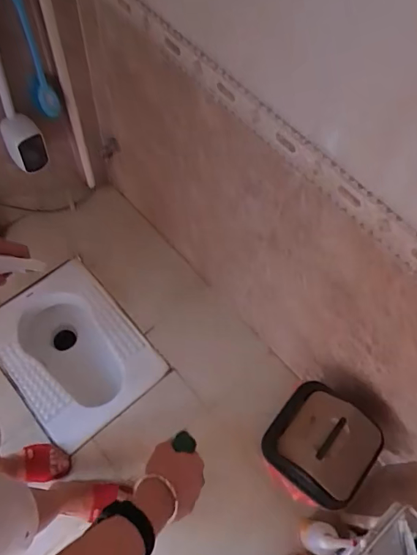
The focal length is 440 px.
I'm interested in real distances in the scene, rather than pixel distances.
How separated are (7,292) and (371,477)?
1243 millimetres

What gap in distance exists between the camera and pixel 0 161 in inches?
48.19

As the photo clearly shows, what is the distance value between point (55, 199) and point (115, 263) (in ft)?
0.940

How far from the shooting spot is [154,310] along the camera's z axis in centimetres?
145.9

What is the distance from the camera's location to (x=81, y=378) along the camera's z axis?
150.2cm

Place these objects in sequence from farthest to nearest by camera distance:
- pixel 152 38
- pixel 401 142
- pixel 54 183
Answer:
pixel 54 183 > pixel 152 38 > pixel 401 142

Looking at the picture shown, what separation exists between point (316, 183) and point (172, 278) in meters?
0.784

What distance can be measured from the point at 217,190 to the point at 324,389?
0.537m

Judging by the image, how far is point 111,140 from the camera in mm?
1321

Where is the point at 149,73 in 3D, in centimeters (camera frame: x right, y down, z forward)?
(-13.1, -45.1, 97.8)

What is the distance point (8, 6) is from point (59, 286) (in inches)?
30.88

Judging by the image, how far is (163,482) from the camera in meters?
0.558

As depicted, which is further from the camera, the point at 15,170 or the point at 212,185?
the point at 15,170

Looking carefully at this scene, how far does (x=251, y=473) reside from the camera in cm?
117.5

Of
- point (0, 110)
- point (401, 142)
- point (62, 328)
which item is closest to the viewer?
point (401, 142)

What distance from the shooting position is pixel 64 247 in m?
1.487

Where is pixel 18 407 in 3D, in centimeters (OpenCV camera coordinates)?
(-56.2, 38.7, 128.3)

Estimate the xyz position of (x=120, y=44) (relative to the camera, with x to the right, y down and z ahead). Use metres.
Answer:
(-0.195, -0.519, 0.987)

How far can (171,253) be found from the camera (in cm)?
145.5

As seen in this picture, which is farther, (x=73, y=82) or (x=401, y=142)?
(x=73, y=82)

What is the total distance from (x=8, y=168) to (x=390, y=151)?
1063 millimetres

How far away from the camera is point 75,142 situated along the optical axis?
134.1 cm

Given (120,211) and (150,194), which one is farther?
(120,211)
